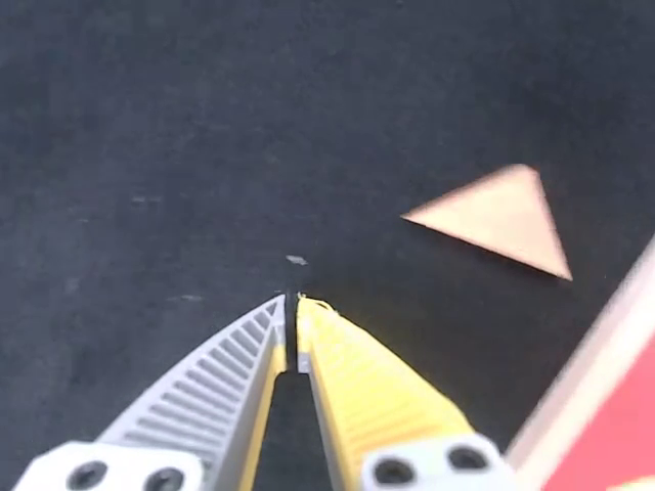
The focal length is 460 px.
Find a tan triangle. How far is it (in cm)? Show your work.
Location: (500, 220)
Edges: (486, 249), (518, 165)
Size in pixels = sqrt((518 - 486)**2 + (249 - 165)**2) = 90 px
True size ~ 2.5 cm
Distance from the camera = focal length * true size / size in pixels = 460 * 2.5 / 90 = 12.8 cm
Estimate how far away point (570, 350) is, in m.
0.138
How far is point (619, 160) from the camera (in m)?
0.132
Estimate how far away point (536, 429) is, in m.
0.139
